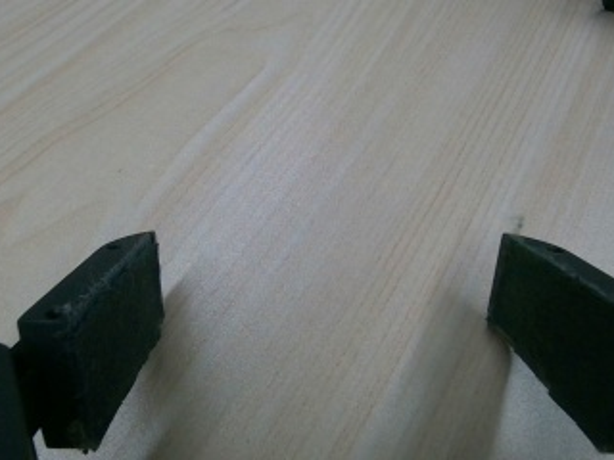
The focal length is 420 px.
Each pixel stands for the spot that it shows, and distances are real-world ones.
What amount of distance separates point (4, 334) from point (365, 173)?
10.3 centimetres

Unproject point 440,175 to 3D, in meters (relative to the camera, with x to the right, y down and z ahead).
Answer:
(0.039, -0.016, 0.125)

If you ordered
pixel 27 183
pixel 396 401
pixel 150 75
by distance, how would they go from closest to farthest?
pixel 396 401 → pixel 27 183 → pixel 150 75

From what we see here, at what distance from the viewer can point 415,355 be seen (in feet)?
0.327

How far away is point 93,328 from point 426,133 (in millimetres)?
109

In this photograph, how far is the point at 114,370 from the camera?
2.66 inches

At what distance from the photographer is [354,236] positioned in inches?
4.48

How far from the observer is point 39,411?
0.192ft

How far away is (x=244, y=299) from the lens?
0.342ft

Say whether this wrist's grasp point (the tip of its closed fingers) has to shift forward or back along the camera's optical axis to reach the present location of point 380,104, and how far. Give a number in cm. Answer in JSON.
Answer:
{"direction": "forward", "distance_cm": 2.4}

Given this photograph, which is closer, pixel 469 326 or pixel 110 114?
pixel 469 326

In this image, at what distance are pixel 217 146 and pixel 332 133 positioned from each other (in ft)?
0.118

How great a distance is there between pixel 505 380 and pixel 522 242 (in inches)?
1.42

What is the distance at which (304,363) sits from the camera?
0.320 feet

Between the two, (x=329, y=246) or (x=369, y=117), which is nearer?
(x=329, y=246)

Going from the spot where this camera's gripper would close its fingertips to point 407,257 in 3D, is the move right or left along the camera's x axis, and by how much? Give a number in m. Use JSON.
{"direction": "right", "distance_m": 0.022}

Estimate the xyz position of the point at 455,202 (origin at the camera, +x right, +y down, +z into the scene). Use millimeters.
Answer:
(42, -8, 121)

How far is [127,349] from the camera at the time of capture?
0.072 meters

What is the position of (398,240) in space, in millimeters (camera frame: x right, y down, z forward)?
(25, 3, 114)

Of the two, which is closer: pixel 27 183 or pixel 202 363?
pixel 202 363

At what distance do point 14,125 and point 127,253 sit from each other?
0.088 m

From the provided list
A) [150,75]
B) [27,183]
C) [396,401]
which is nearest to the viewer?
[396,401]

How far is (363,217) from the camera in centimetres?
11.7

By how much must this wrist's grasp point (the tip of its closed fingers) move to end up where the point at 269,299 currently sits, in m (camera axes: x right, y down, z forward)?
(-0.014, 0.010, -0.009)

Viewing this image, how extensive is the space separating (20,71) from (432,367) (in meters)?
0.160

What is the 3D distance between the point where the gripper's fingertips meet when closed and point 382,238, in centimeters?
1.6

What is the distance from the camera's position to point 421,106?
0.138 metres
